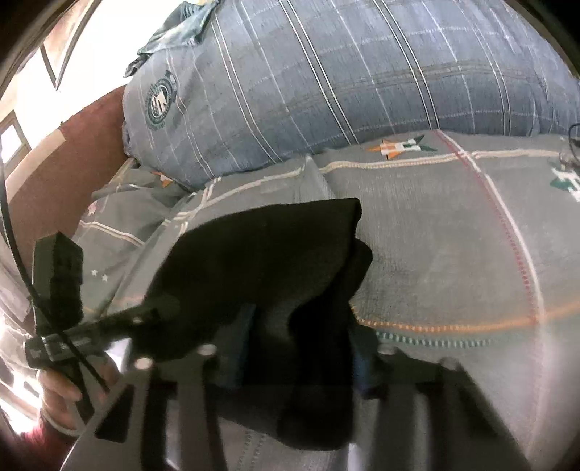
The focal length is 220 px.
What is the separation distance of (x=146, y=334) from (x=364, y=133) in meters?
0.405

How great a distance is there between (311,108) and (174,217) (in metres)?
0.350

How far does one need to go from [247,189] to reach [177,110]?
0.313m

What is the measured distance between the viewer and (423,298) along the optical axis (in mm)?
124

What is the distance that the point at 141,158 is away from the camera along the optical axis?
0.515 meters

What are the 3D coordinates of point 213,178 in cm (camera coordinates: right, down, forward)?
(-18.9, -16.2, 47.4)

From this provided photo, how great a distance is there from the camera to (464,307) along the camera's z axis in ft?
0.349

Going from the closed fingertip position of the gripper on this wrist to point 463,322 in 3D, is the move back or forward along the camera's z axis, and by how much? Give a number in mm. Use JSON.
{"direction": "back", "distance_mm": 28}

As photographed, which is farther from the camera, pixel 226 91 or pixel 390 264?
pixel 226 91

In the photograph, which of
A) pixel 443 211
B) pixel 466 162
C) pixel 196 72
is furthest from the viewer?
pixel 196 72

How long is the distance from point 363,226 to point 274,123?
29.3cm

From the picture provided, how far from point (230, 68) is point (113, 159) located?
0.564 meters

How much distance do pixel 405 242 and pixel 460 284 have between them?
54 mm

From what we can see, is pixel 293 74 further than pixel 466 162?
Yes

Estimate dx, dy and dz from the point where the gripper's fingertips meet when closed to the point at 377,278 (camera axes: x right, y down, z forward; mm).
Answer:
(56, -16, 19)

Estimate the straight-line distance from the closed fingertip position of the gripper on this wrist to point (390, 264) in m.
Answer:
0.074

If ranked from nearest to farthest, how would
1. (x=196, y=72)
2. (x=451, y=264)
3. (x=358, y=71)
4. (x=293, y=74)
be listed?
(x=451, y=264) → (x=358, y=71) → (x=293, y=74) → (x=196, y=72)

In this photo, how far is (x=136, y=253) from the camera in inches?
15.24

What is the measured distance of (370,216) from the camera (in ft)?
0.615

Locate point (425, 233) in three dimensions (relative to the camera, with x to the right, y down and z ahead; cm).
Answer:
(10.1, -1.2, 15.2)

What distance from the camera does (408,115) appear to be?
28.3 cm

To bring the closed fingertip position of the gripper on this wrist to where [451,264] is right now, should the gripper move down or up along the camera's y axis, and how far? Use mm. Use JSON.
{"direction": "up", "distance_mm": 26}

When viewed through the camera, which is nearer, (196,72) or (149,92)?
(196,72)

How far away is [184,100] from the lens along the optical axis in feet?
1.258

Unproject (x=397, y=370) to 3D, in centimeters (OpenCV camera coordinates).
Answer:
(3.7, 4.4, 6.7)

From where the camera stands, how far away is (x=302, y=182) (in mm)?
272

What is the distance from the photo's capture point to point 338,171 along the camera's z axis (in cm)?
26.0
